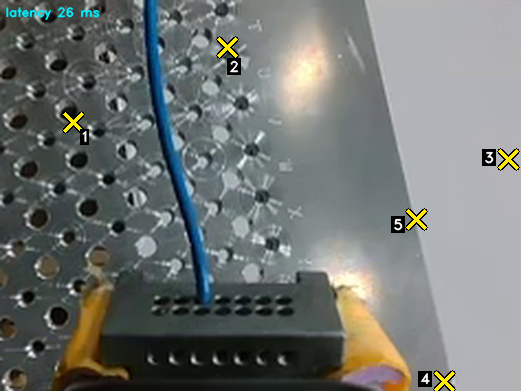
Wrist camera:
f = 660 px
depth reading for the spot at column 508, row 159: 30.3 centimetres
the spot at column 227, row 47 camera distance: 27.7 centimetres
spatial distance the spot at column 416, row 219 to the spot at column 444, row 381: 6.9 centimetres
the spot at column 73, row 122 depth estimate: 26.1 centimetres
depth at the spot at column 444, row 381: 27.8 centimetres
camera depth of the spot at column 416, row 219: 29.2 centimetres
